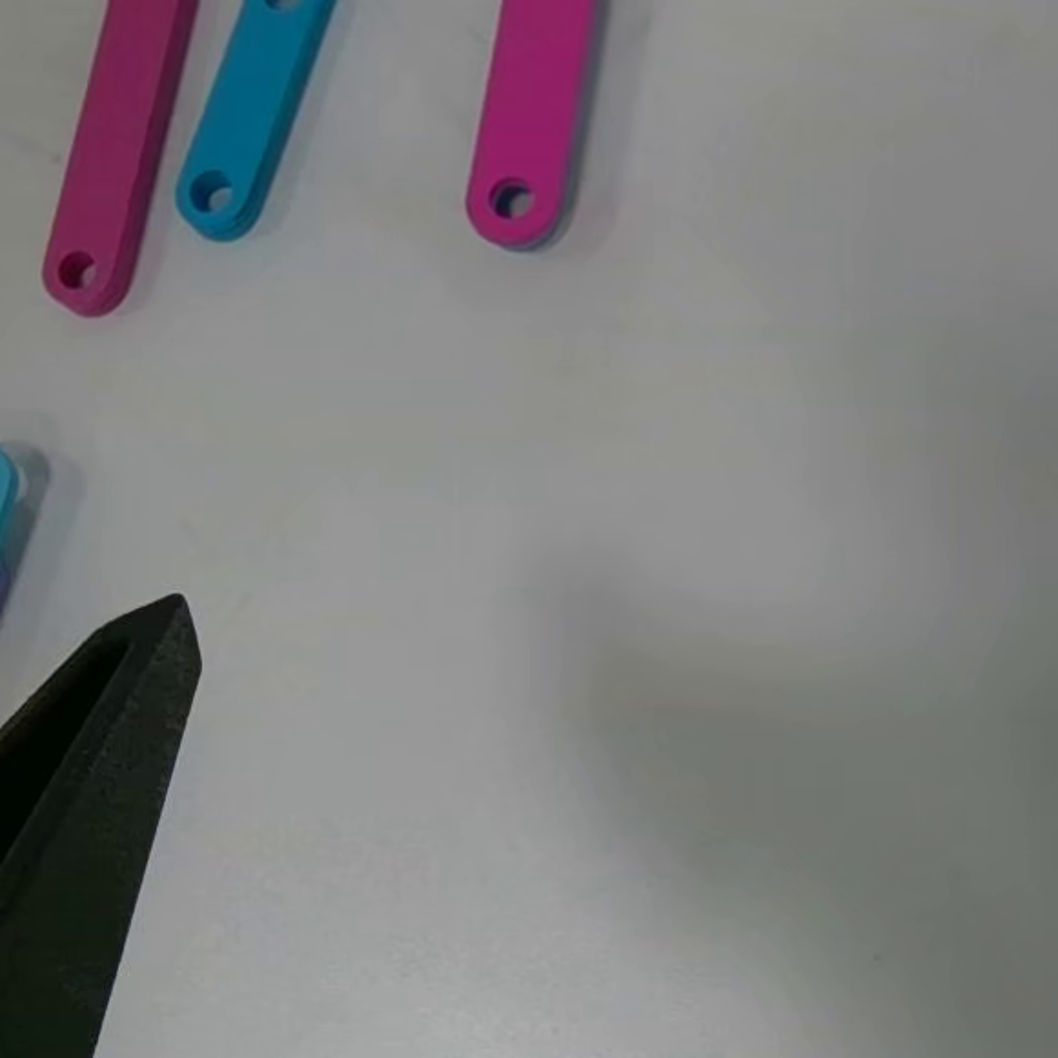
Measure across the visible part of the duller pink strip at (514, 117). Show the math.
Real span: about 2.2 cm
Edges: (480, 111), (579, 129)
Span in pixels = sqrt((579 - 480)^2 + (129 - 111)^2) = 101 px
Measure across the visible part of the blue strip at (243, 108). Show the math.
Real span: about 2.0 cm
Edges: (208, 96), (290, 125)
Span in pixels = sqrt((290 - 208)^2 + (125 - 96)^2) = 87 px
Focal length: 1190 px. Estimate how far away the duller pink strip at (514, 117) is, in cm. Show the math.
Distance from the camera = focal length * real span / span in pixels = 1190 * 2.2 / 101 = 25.9 cm
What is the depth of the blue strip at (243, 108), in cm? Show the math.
Distance from the camera = focal length * real span / span in pixels = 1190 * 2.0 / 87 = 27.4 cm
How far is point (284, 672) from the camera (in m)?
0.25
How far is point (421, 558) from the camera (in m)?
0.25
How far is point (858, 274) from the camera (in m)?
0.25
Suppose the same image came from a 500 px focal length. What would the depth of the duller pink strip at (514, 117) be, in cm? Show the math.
Distance from the camera = focal length * real span / span in pixels = 500 * 2.2 / 101 = 10.9 cm
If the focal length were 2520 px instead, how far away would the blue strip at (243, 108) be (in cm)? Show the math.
Distance from the camera = focal length * real span / span in pixels = 2520 * 2.0 / 87 = 57.9 cm
